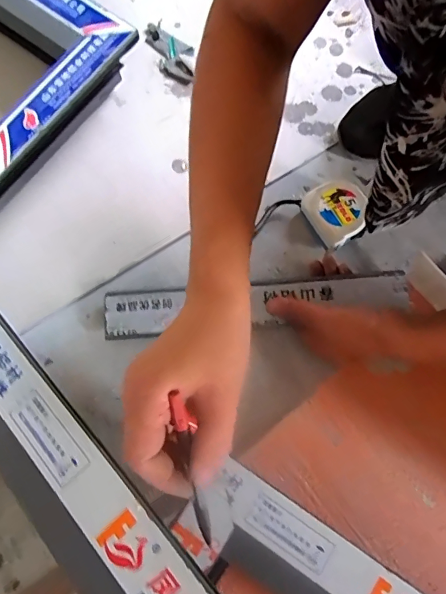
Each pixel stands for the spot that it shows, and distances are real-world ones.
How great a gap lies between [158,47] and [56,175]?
215 millimetres

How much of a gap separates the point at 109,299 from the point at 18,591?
29.1cm

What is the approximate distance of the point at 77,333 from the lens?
471mm

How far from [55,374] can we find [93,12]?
1.282 ft

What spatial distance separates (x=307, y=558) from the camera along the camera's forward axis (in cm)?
33.3

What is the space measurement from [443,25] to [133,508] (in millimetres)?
302

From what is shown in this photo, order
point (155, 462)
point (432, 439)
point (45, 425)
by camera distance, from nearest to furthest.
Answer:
point (155, 462) < point (45, 425) < point (432, 439)

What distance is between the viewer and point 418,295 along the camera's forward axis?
18.01 inches

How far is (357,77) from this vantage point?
0.538 metres

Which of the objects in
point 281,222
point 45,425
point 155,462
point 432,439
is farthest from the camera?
point 281,222

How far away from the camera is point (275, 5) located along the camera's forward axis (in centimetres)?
28.0

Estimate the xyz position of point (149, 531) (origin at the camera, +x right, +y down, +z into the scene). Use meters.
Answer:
(-0.047, 0.149, 0.273)

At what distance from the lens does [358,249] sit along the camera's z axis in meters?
0.487

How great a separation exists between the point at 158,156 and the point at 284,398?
1.042 ft

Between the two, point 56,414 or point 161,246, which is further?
point 161,246

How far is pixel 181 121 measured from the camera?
1.730ft

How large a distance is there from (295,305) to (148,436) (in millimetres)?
219

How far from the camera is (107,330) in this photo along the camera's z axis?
45.3 cm

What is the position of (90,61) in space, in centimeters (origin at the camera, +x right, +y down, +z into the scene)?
(-13.9, -24.8, 45.1)

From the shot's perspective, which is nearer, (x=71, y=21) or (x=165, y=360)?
(x=165, y=360)

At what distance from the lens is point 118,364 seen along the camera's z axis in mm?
453

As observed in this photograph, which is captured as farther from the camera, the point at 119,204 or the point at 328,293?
the point at 119,204

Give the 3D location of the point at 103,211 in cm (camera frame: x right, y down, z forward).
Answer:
(-13.9, -10.0, 49.7)
